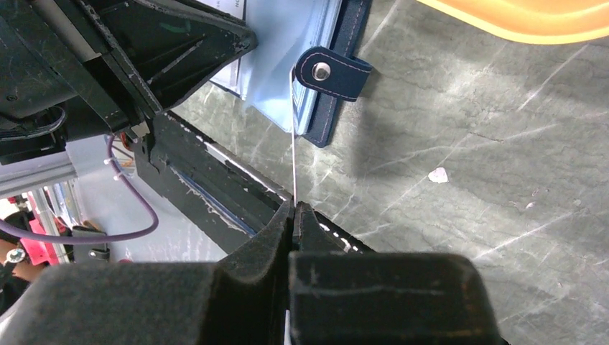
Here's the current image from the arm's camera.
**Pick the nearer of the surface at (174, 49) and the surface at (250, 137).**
The surface at (174, 49)

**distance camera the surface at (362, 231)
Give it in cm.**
Around 21.6 centimetres

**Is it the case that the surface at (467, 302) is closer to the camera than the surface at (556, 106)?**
Yep

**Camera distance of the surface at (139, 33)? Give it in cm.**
Around 16.0 centimetres

